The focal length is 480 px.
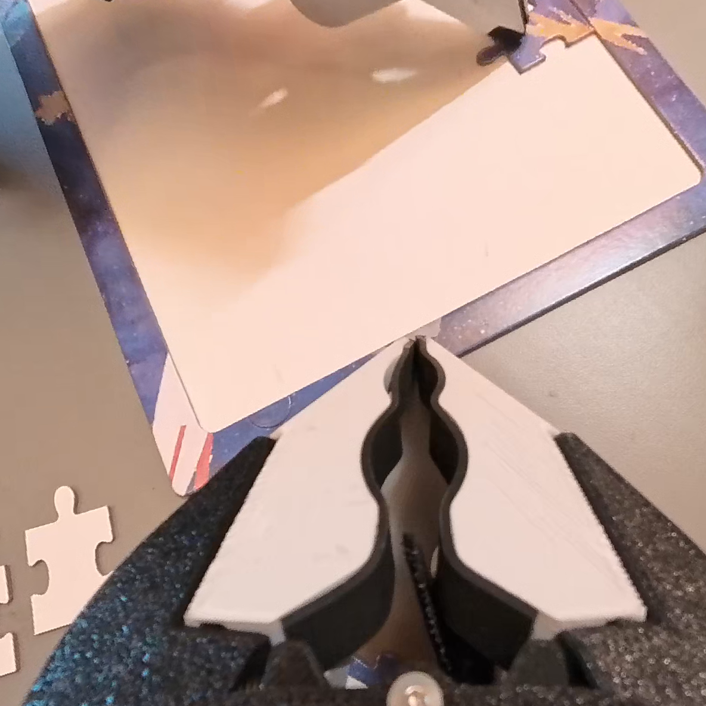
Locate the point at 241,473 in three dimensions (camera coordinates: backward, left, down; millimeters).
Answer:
(-89, 19, 23)

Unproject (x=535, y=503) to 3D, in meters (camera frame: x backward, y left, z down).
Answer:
(-0.075, -0.031, 0.026)

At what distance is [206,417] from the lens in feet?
0.54

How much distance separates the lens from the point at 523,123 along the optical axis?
0.17m

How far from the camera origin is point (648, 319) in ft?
0.47

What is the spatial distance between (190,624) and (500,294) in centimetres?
12.8

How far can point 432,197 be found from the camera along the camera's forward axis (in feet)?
0.56

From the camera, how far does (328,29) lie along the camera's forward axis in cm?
20.3

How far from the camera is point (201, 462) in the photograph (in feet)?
0.52

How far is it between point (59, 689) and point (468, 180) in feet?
0.55

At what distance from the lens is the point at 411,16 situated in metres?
0.20

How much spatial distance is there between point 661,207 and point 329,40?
141 mm

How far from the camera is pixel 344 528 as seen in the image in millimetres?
75

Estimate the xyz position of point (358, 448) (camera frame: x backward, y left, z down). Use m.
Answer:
(-0.092, -0.002, 0.019)

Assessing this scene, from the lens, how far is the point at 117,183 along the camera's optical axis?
201mm
